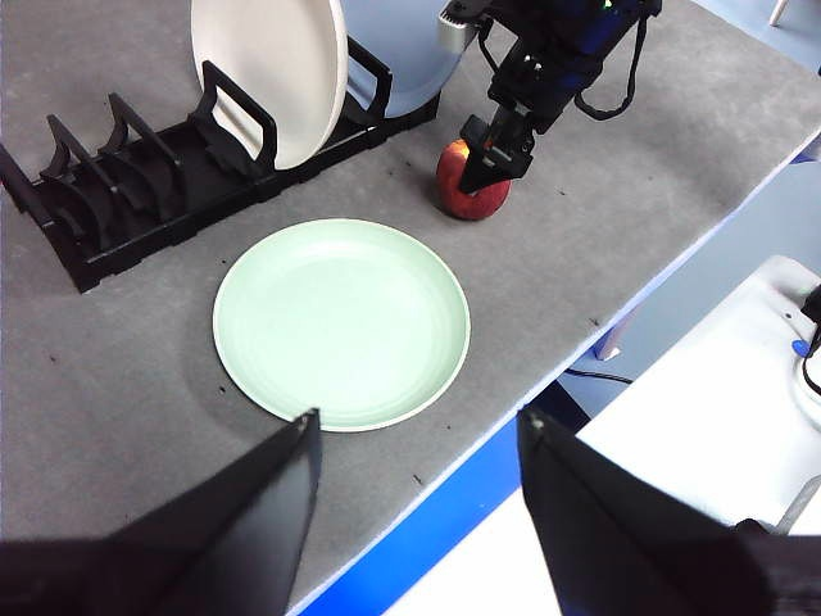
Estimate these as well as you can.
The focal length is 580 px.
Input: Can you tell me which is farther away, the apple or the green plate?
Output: apple
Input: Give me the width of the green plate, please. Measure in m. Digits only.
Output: 0.200
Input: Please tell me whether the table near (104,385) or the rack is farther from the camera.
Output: rack
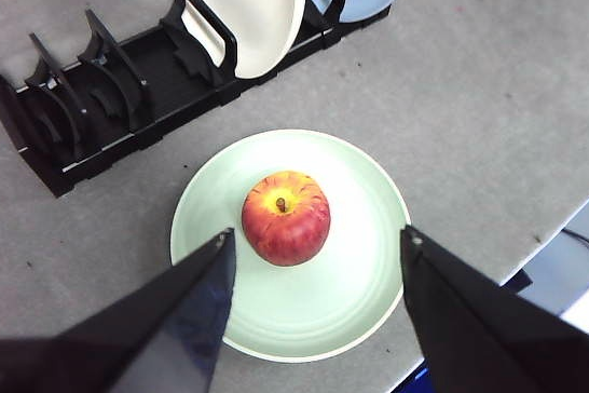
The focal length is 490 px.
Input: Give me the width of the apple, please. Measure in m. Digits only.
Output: 0.068
